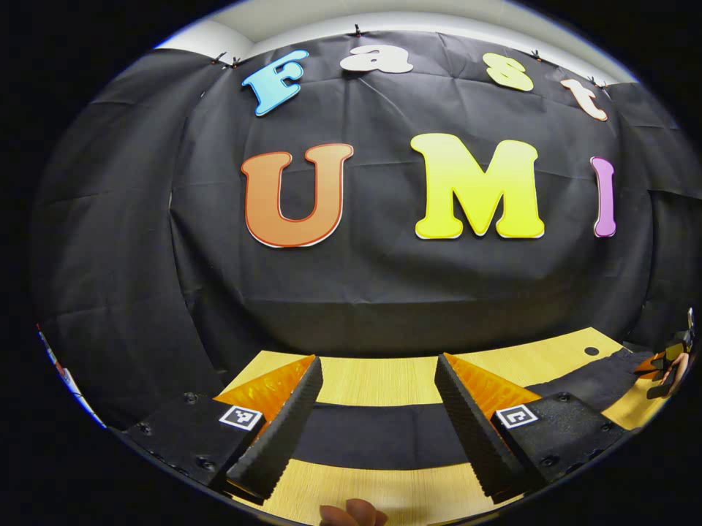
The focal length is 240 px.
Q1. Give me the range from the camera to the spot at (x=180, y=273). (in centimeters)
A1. 58.6 cm

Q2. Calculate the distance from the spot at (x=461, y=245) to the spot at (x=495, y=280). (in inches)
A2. 5.1 in

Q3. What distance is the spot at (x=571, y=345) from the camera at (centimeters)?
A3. 41.2 cm

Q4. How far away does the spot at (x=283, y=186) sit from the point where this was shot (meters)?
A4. 0.542 m

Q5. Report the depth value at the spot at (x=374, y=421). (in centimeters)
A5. 34.0 cm

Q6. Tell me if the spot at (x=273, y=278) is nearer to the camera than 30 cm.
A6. no

